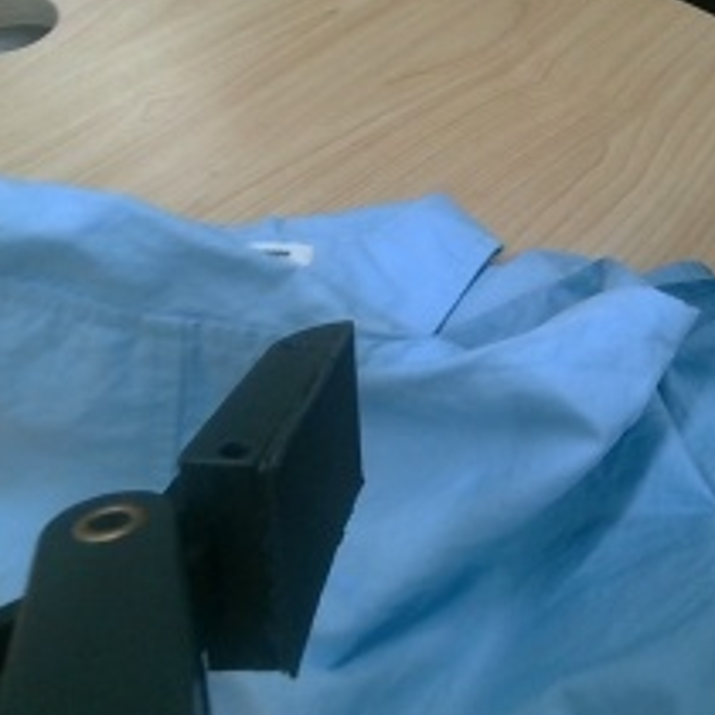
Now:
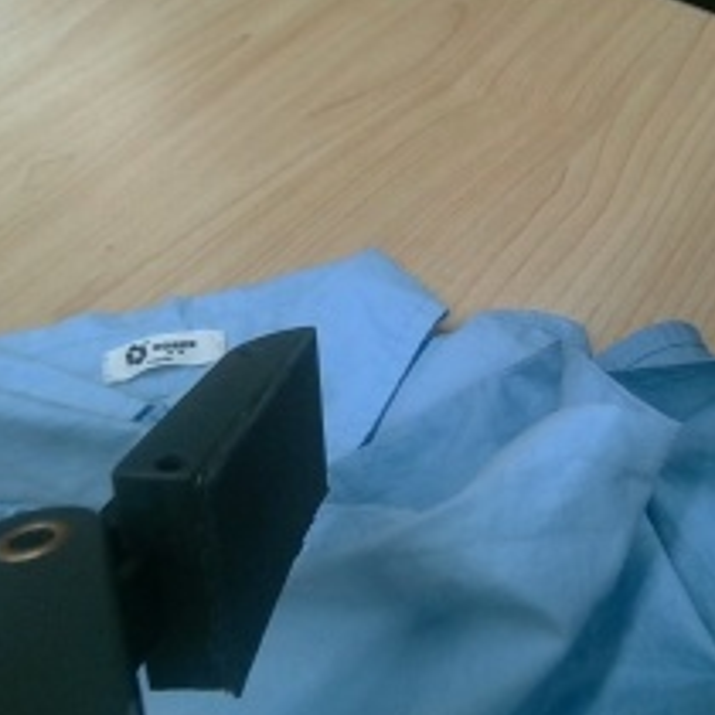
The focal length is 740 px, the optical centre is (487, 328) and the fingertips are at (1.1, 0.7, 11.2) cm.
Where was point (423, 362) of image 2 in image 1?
[481, 282]
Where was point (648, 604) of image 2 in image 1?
[659, 460]
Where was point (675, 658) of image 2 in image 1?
[678, 498]
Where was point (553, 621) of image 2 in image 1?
[595, 428]
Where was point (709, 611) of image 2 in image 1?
[707, 471]
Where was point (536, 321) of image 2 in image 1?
[577, 260]
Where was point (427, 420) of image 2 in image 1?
[485, 320]
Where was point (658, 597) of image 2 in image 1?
[668, 456]
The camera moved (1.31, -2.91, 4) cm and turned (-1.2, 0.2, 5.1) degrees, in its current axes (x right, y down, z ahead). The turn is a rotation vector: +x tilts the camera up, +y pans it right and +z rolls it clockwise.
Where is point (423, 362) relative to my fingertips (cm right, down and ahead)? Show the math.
In image 1: (481, 282)
Lens distortion: small
Without the rotation = (481, 282) rotated by (1.2, -0.2, -5.1) degrees = (474, 267)
Disparity in y = 267 - 362 = -95 px
Pixels from centre = 267 - 328 = -61 px
Depth = (focal length × move down - pixels from centre × move ahead) / disparity = (740 × (-2.91) - (-61) × 4) / (-95) = (-2153.4 - (-244)) / (-95) = -1909.4 / (-95) = 20.1 cm
Right of the camera = (x - centre x) × depth / focal length = (423 - 487) × 20.1 / 740 = -1.7 cm
Down from the camera = (y - centre y) × depth / focal length = (362 - 328) × 20.1 / 740 = 0.9 cm
Offset = (right, down, depth) - fingertips = (-1.7, 0.9, 20.1) - (1.1, 0.7, 11.2) = (-2.8, 0.2, 8.9) cm
Between the fingers? no
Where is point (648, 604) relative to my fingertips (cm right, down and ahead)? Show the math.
In image 1: (659, 460)
Lens distortion: small
Without the rotation = (659, 460) rotated by (1.2, -0.2, -5.1) degrees = (666, 428)
Disparity in y = 428 - 604 = -176 px
Pixels from centre = 428 - 328 = 100 px
Depth = (focal length × move down - pixels from centre × move ahead) / disparity = (740 × (-2.91) - 100 × 4) / (-176) = (-2153.4 - 400) / (-176) = -2553.4 / (-176) = 14.5 cm
Right of the camera = (x - centre x) × depth / focal length = (648 - 487) × 14.5 / 740 = 3.2 cm
Down from the camera = (y - centre y) × depth / focal length = (604 - 328) × 14.5 / 740 = 5.4 cm
Offset = (right, down, depth) - fingertips = (3.2, 5.4, 14.5) - (1.1, 0.7, 11.2) = (2.1, 4.7, 3.3) cm
Between the fingers? no
